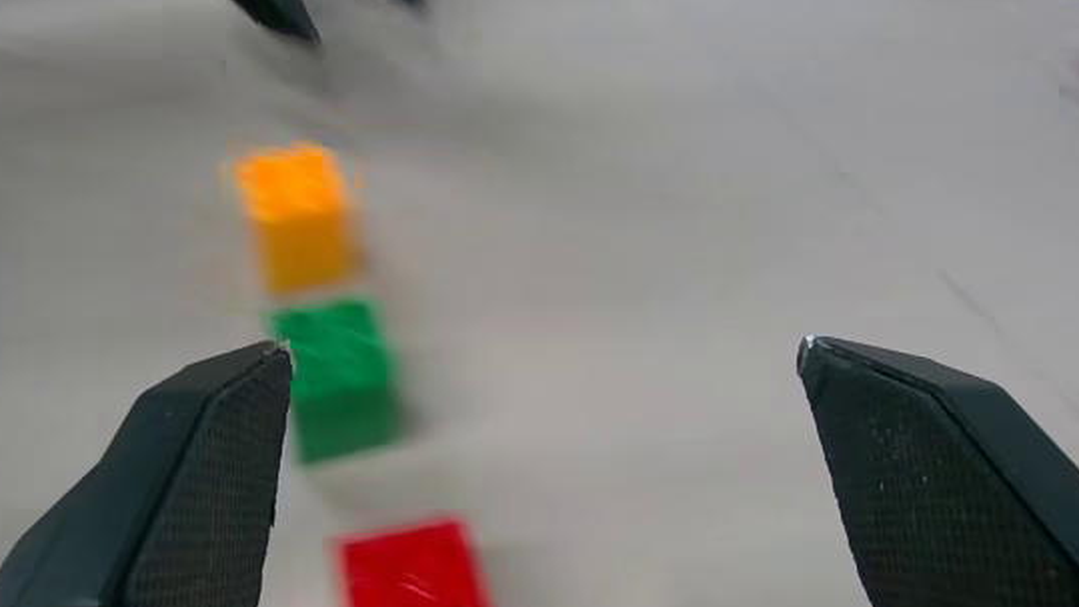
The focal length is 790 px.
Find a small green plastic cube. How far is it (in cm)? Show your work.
Position in the image: (343, 385)
Endpoints: (323, 306), (354, 451)
Size in pixels = √((354 − 323)² + (451 − 306)²) = 148 px
Real size ≈ 4.2 cm
Distance = focal length × real size ÷ size in pixels = 790 × 4.2 ÷ 148 = 22.4 cm
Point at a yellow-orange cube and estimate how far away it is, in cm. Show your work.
Position in the image: (293, 189)
Endpoints: (282, 151), (320, 286)
Size in pixels = √((320 − 282)² + (286 − 151)²) = 140 px
Real size ≈ 4.7 cm
Distance = focal length × real size ÷ size in pixels = 790 × 4.7 ÷ 140 = 26.5 cm
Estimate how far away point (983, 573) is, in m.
0.07
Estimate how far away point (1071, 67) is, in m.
0.40
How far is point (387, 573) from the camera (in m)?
0.17
